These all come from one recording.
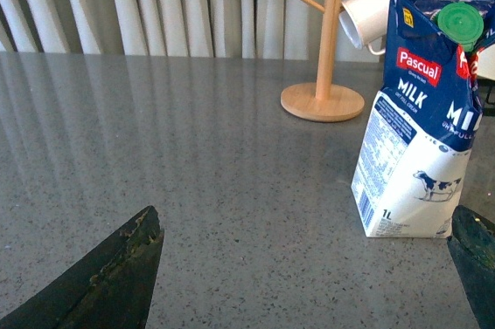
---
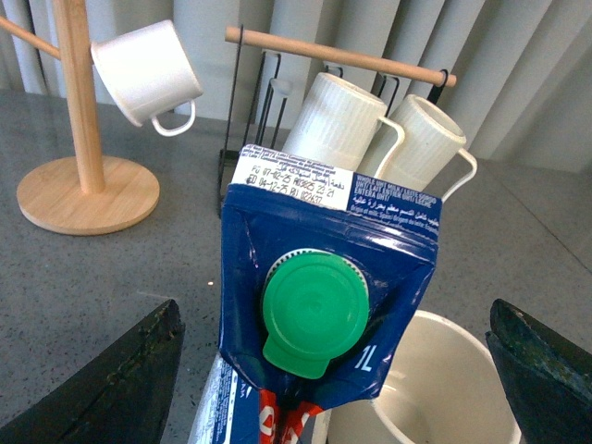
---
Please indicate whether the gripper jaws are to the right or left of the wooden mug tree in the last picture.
Right
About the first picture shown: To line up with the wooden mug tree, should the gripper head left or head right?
Right
